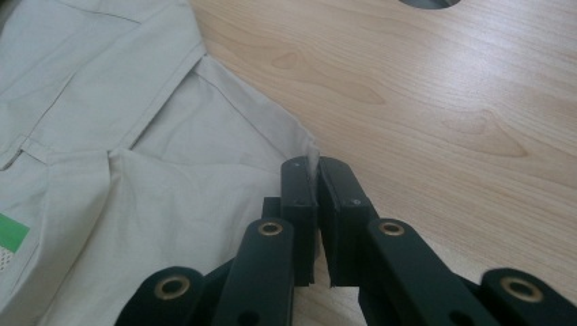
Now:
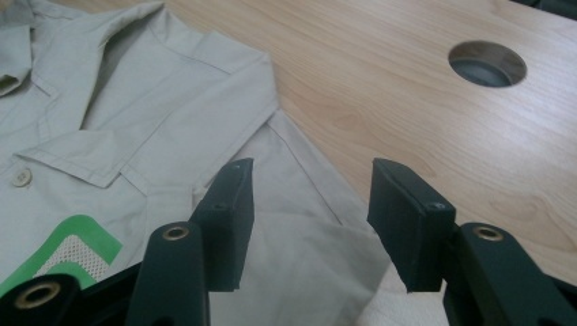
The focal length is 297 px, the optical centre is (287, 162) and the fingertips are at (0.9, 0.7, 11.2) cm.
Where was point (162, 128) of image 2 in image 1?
[67, 91]
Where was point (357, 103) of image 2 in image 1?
[295, 40]
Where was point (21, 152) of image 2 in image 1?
out of view
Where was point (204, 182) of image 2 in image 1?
[128, 145]
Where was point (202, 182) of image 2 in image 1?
[124, 145]
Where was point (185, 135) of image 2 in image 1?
[97, 95]
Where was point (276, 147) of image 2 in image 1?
[207, 95]
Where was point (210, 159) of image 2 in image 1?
[132, 118]
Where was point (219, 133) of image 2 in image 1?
[138, 88]
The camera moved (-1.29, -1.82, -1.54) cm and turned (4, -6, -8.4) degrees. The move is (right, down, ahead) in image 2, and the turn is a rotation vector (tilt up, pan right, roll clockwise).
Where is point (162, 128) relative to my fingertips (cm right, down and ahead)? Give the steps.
In image 1: (67, 91)
Lens distortion: small
With the camera's turn undone = (67, 91) rotated by (-4, 6, 8.4) degrees = (125, 90)
Disparity in y = 90 - 128 = -38 px
Pixels from centre = 90 - 162 = -72 px
Depth = (focal length * move down - pixels from centre * move ahead) / disparity = (297 * (-1.82) - (-72) * (-1.54)) / (-38) = (-540.54 - 110.88) / (-38) = -651.42 / (-38) = 17.1 cm
Right of the camera = (x - centre x) * depth / focal length = (162 - 287) * 17.1 / 297 = -7.2 cm
Down from the camera = (y - centre y) * depth / focal length = (128 - 162) * 17.1 / 297 = -2.0 cm
From the fingertips = (right, down, depth) - fingertips = (-7.2, -2.0, 17.1) - (0.9, 0.7, 11.2) = (-8.1, -2.7, 5.9) cm
Between the fingers? no
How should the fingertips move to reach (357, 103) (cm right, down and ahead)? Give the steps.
In image 1: (295, 40)
Lens distortion: small
With the camera's turn undone = (295, 40) rotated by (-4, 6, 8.4) degrees = (342, 67)
Disparity in y = 67 - 103 = -36 px
Pixels from centre = 67 - 162 = -95 px
Depth = (focal length * move down - pixels from centre * move ahead) / disparity = (297 * (-1.82) - (-95) * (-1.54)) / (-36) = (-540.54 - 146.3) / (-36) = -686.84 / (-36) = 19.1 cm
Right of the camera = (x - centre x) * depth / focal length = (357 - 287) * 19.1 / 297 = 4.5 cm
Down from the camera = (y - centre y) * depth / focal length = (103 - 162) * 19.1 / 297 = -3.8 cm
From the fingertips = (right, down, depth) - fingertips = (4.5, -3.8, 19.1) - (0.9, 0.7, 11.2) = (3.6, -4.5, 7.9) cm
Between the fingers? no
